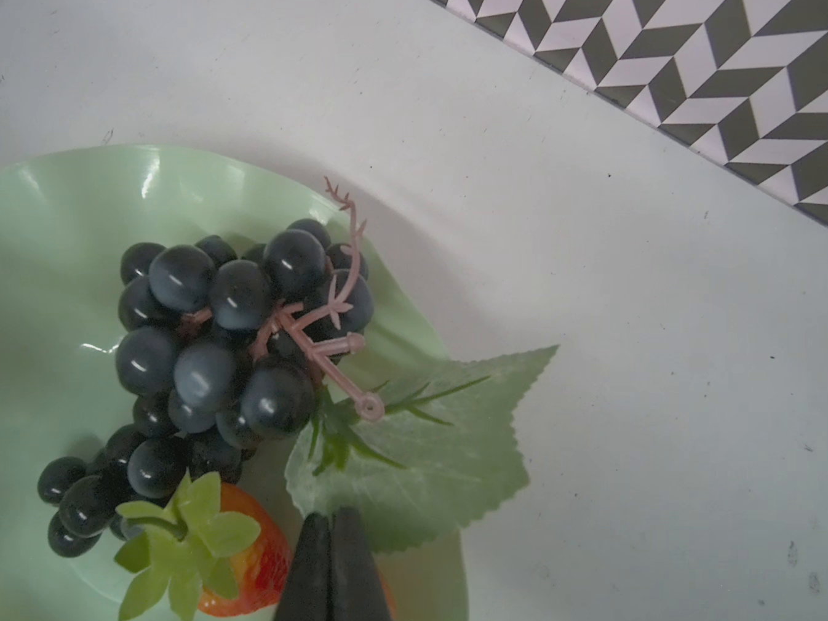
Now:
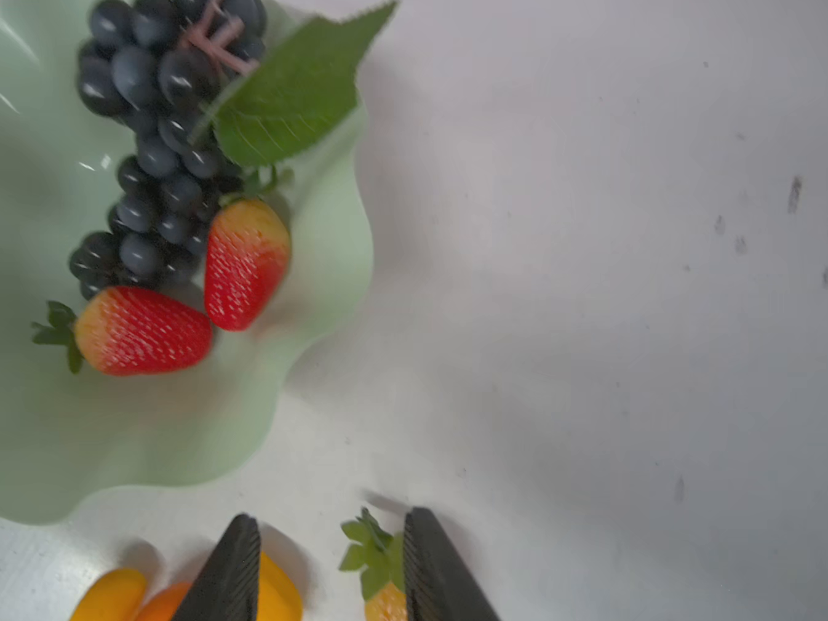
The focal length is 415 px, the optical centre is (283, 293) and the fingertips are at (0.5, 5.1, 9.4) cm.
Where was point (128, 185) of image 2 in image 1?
[149, 425]
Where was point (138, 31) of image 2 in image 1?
[218, 310]
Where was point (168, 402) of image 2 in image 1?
out of view
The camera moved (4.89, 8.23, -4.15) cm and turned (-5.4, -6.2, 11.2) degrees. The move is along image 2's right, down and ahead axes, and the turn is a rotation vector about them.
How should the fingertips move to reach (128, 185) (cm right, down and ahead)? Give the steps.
Same point in image 1: (149, 425)
Lens distortion: small
With the camera's turn undone = (149, 425) rotated by (5.4, 6.2, -11.2) degrees = (222, 398)
Shift in y = 398 - 185 = 213 px
Pixels from centre = 398 - 293 = 105 px
Depth = (focal length × move down - pixels from centre × move ahead) / shift = (415 × 8.23 - 105 × (-4.15)) / 213 = (3415.45 - (-435.75)) / 213 = 3851.2 / 213 = 18.1 cm
Right of the camera ≈ -6.8 cm
Down from the camera ≈ -4.4 cm
Offset = (right, down, depth) - fingertips = (-6.8, -4.4, 18.1) - (0.5, 5.1, 9.4) = (-7.3, -9.5, 8.7) cm
Would closing now pinch that exact spot? no
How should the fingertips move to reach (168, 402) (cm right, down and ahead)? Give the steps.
Same point in image 1: out of view, so can't triangulate
Depth by eye ≈ 18.3 cm
Right of the camera ≈ -5.1 cm
Down from the camera ≈ 4.5 cm
Offset = (right, down, depth) - fingertips = (-5.1, 4.5, 18.3) - (0.5, 5.1, 9.4) = (-5.6, -0.6, 8.9) cm
Would closing now pinch that exact spot? no
